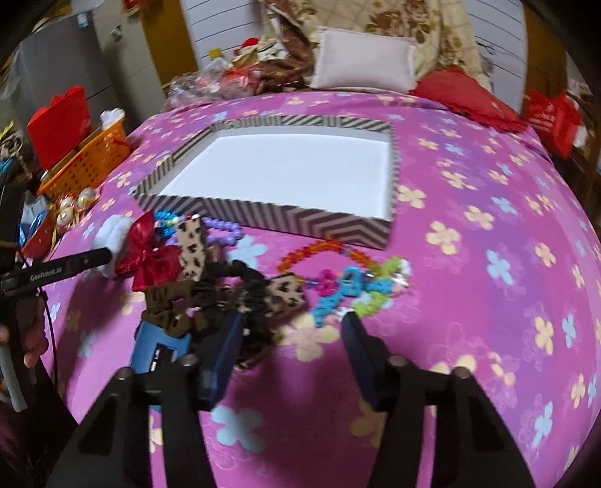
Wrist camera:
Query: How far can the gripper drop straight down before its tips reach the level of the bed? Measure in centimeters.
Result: 3.3 cm
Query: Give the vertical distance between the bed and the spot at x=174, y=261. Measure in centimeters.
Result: 1.8 cm
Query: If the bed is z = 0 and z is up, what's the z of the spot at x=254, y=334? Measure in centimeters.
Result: 3.0 cm
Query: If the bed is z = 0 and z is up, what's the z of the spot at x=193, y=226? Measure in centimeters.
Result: 4.3 cm
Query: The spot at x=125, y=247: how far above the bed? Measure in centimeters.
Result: 1.7 cm
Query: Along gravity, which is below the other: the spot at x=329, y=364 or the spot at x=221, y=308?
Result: the spot at x=329, y=364
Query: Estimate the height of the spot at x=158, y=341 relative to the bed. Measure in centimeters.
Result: 2.6 cm
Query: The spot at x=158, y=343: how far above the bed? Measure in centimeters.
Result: 2.5 cm
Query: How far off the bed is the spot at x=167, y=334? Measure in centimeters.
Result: 2.9 cm
